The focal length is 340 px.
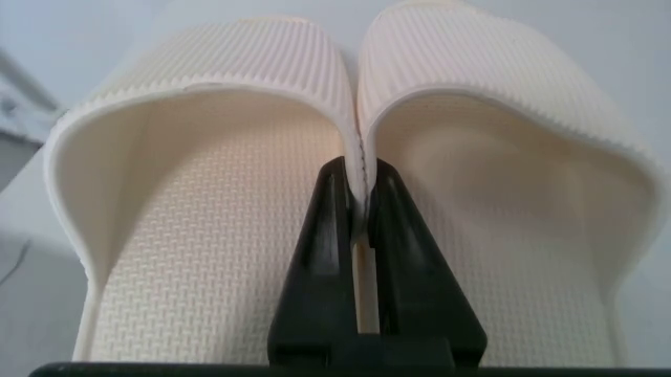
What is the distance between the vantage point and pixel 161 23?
11.72 inches

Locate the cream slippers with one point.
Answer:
(210, 231)
